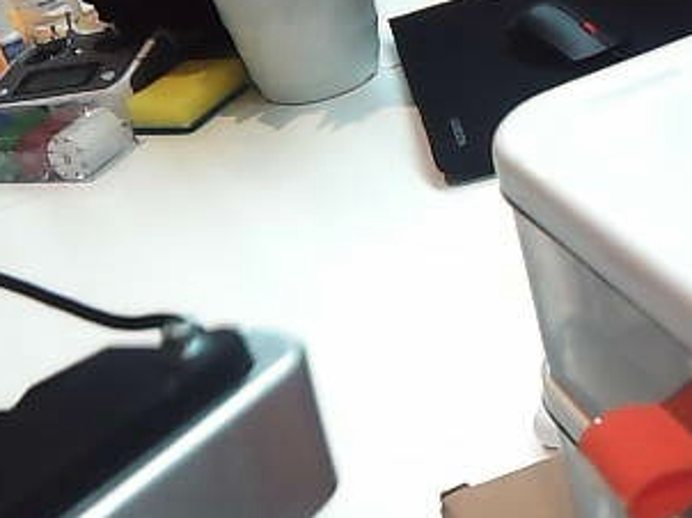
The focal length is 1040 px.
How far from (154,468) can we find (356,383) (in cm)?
43.3

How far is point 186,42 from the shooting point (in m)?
1.088

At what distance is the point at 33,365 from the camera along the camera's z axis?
26.43 inches

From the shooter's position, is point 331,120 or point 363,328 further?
point 331,120

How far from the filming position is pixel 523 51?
2.826ft

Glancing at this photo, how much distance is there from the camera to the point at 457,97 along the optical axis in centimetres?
82.7

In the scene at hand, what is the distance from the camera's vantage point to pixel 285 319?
2.109 ft

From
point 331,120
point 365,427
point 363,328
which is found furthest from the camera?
point 331,120

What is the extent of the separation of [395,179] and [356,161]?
5.9 cm

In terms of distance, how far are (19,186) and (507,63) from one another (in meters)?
0.449

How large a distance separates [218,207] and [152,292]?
0.391 ft

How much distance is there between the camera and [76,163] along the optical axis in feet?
3.064

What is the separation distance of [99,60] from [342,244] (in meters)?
0.483

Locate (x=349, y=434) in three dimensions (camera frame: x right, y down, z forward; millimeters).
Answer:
(2, 90, 528)

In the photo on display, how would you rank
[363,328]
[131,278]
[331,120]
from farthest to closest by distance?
[331,120] → [131,278] → [363,328]

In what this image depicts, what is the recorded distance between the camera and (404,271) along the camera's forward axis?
657 mm

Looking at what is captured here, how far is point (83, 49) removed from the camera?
1123 mm

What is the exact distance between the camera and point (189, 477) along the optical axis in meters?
0.138

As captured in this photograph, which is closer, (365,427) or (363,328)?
(365,427)

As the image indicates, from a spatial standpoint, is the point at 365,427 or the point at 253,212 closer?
the point at 365,427

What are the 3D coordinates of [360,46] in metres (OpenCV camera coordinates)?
(0.014, -0.192, 0.959)

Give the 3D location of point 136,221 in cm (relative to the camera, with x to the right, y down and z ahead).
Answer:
(-16.4, -2.9, 83.2)

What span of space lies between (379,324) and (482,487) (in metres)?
0.280
